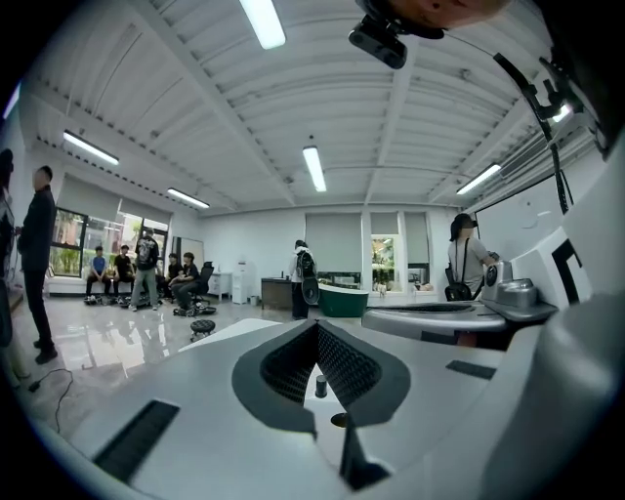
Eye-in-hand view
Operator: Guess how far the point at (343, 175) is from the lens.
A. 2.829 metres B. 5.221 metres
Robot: A. 2.829 metres
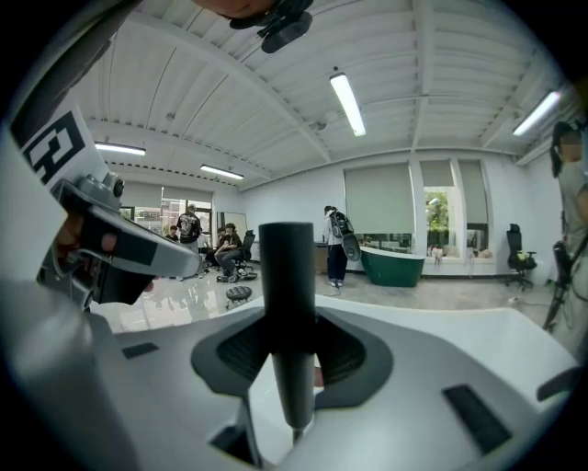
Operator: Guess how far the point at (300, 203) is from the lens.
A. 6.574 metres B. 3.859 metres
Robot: B. 3.859 metres
